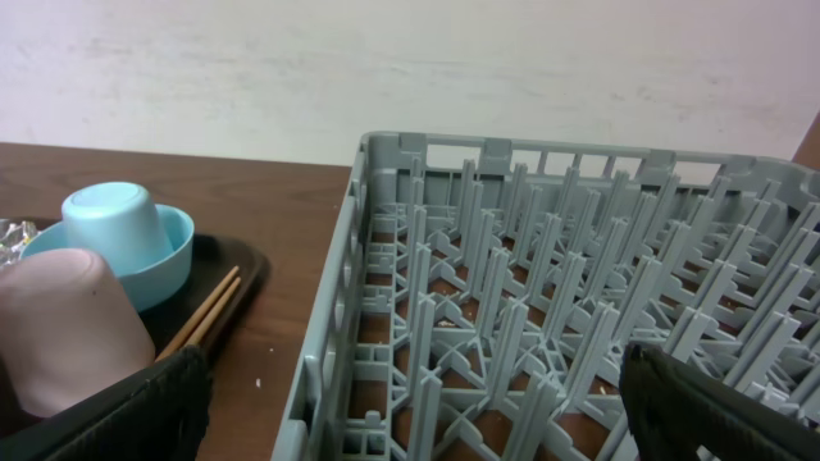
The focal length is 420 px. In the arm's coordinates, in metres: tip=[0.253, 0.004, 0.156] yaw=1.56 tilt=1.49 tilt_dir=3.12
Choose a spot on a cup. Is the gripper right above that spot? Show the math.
Cup: at (109, 210)
Where the gripper would land: below the picture
Gap right in the picture ≈ -0.209 m
Gap up in the picture ≈ 0.197 m
Picture right, in the arm's axes = (cos(yaw), sin(yaw)) = (cos(1.56), sin(1.56)) = (0.011, 1.000)
Picture up, in the arm's axes = (-sin(yaw), cos(yaw)) = (-1.000, 0.011)
Move = gap right × picture right + gap up × picture up = -0.209 × (0.011, 1.000) + 0.197 × (-1.000, 0.011) = (-0.199, -0.207) m
Target = tip + move = (0.253, 0.004) + (-0.199, -0.207) = (0.054, -0.203) m
Distance to move = √((-0.199)² + (-0.207)²) = 0.287 m
Lined up (within 0.02 m)? 0.287 ≥ 0.02, so no
